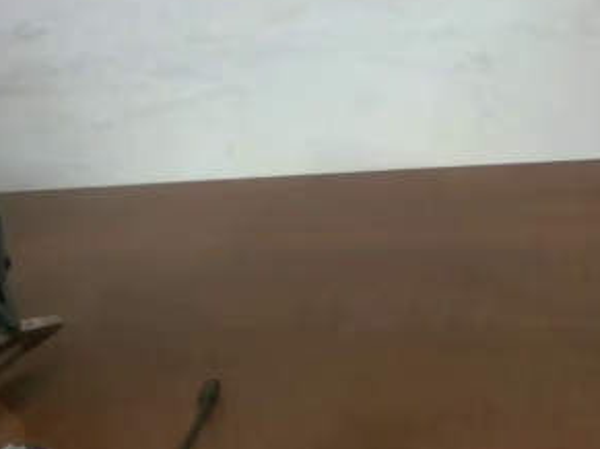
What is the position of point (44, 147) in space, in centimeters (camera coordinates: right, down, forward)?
(-28.7, -8.7, 80.1)

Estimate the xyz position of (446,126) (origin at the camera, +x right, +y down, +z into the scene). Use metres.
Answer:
(0.139, -0.092, 0.622)

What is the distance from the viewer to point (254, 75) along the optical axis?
2.186 ft

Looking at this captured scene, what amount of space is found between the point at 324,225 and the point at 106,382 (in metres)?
0.223

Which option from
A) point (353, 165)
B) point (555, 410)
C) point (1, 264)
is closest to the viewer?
point (555, 410)

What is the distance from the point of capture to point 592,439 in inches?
11.92

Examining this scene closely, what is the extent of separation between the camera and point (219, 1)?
0.644 m

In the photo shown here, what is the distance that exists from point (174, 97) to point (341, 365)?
0.408m

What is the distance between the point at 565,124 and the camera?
581mm

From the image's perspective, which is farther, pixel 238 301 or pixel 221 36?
pixel 221 36

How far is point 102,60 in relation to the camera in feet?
2.364

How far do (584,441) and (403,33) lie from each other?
0.404 metres

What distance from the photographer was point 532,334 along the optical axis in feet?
1.254

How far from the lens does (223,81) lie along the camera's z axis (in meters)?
0.682

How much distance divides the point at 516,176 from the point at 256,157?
27.0 centimetres

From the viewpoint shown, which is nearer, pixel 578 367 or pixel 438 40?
pixel 578 367

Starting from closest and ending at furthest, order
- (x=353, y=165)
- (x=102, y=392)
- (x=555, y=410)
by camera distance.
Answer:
(x=555, y=410)
(x=102, y=392)
(x=353, y=165)

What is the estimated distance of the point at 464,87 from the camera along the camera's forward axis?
0.599 m

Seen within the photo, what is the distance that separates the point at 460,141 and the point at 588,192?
0.138m

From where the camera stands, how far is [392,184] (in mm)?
627

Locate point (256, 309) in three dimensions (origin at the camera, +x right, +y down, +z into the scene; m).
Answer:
(-0.029, 0.061, 0.482)

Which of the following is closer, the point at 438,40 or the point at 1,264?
the point at 1,264

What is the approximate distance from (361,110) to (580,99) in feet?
0.663
